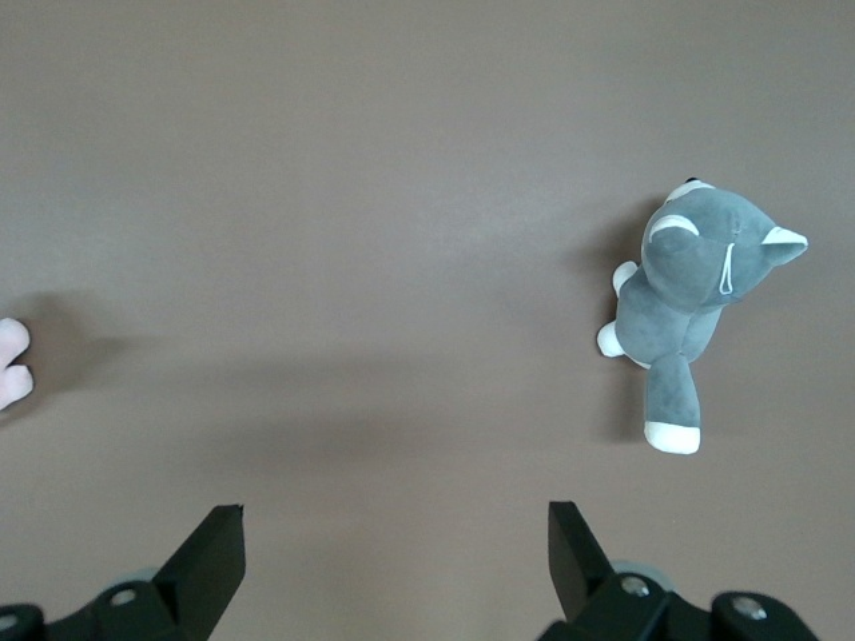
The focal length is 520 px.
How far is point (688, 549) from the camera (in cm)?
63.7
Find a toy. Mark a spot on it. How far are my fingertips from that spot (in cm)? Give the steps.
Where the fingertips would meet: pixel (396, 510), depth ≈ 16.4 cm
Toy: pixel (16, 379), depth ≈ 58.7 cm
Ahead = object depth - fingertip depth = 58.7 - 16.4 = 42.3 cm
Right of the fingertips ≈ -46.4 cm
Down from the fingertips ≈ 0.6 cm
Total distance = √(ahead² + right² + down²) = √(42.3² + (-46.4)² + 0.6²) = 62.8 cm
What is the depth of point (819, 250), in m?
0.605
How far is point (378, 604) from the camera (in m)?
0.641
